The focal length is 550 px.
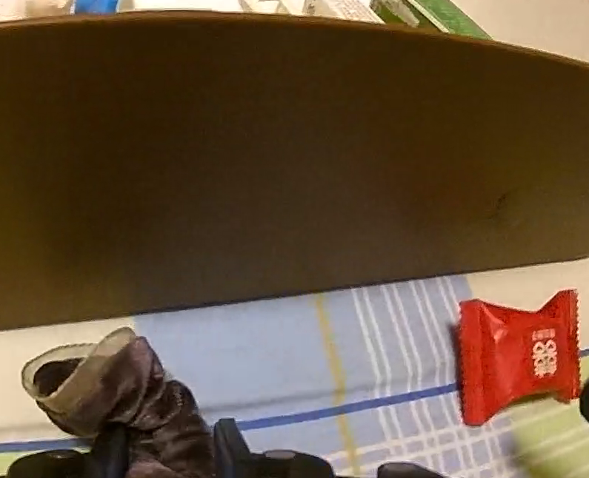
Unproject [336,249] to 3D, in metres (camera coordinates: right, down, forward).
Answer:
(0.015, 0.003, 0.189)

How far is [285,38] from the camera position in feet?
0.357

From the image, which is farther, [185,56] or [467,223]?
[467,223]

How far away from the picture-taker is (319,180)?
153 mm

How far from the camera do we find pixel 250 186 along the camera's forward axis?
146 millimetres

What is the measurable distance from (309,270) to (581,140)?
11.1 cm

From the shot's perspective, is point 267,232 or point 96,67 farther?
point 267,232

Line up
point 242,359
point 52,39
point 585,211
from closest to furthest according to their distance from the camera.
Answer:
point 52,39, point 242,359, point 585,211

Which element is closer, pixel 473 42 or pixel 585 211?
pixel 473 42

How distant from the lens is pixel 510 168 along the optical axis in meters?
0.177

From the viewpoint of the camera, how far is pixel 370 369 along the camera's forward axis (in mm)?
203

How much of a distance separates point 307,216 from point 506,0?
249 millimetres

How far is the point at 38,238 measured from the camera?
136 millimetres

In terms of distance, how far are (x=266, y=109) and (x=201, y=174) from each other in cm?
2.5

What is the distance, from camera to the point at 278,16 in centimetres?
10.5

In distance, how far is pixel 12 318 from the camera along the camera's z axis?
0.538 feet

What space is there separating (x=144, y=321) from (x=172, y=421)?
0.198 feet

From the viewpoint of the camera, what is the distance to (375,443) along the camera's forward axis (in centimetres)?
18.6

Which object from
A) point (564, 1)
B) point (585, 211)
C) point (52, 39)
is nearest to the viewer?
point (52, 39)

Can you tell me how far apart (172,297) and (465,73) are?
0.387 feet

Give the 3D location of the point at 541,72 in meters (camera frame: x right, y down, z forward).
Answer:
(0.071, -0.047, 0.140)

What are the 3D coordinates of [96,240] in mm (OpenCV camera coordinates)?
(-54, 0, 145)
